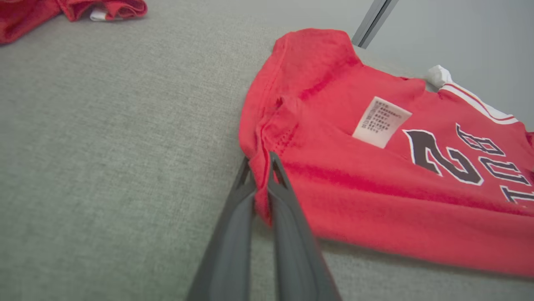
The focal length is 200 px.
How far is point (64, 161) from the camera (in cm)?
10.6
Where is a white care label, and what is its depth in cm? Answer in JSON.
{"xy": [384, 117], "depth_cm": 14.4}
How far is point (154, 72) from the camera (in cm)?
16.1
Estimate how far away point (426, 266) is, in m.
0.125
